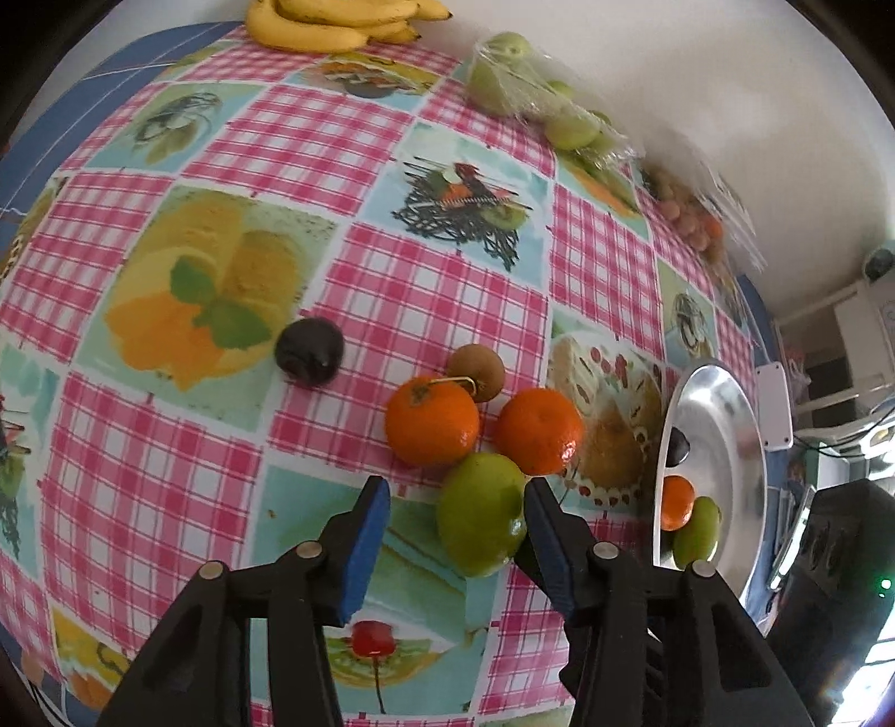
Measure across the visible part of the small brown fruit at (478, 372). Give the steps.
True size ≈ 2.7 cm
Edge pixels: (450, 354), (502, 388)
Size in the image = √((502 − 450)² + (388 − 354)²) = 62 px
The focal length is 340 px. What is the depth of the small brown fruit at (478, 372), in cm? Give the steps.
Depth = focal length × true size ÷ size in the image = 340 × 2.7 ÷ 62 = 14.8 cm
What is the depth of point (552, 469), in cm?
14.8
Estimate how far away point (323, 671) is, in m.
0.04
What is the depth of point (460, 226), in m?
0.19
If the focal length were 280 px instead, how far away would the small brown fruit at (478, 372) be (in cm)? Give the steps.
Depth = focal length × true size ÷ size in the image = 280 × 2.7 ÷ 62 = 12.2 cm
